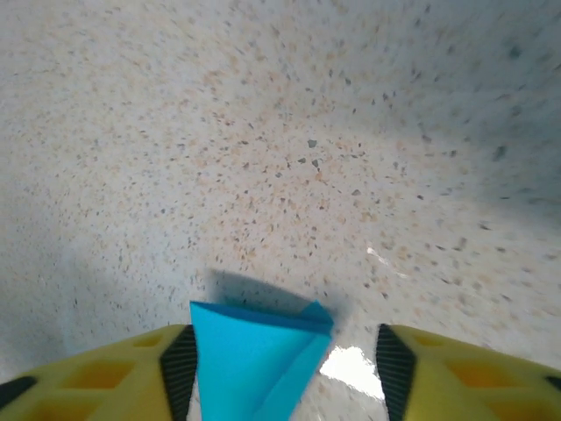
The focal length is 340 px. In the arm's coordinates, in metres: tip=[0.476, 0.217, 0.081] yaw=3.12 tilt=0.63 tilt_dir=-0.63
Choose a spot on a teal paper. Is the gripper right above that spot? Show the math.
Teal paper: pixel (259, 359)
Going straight down, the gripper lands at: (363, 277)
Error right in the image ≈ -0.041 m
Error up in the image ≈ -0.040 m
Image right, in the arm's axes = (cos(yaw), sin(yaw)) = (cos(3.12), sin(3.12)) = (-1.000, 0.022)
Image up, in the arm's axes = (-sin(yaw), cos(yaw)) = (-0.022, -1.000)
Move = error right · image right + error up · image up = -0.041 · (-1.000, 0.022) + (-0.040) · (-0.022, -1.000) = (0.042, 0.039) m
New position = tip + move = (0.476, 0.217) + (0.042, 0.039) = (0.518, 0.256) m
Length of the move = √(0.042² + 0.039²) = 0.057 m
Lined up (within 0.02 m)? 0.057 ≥ 0.02, so no
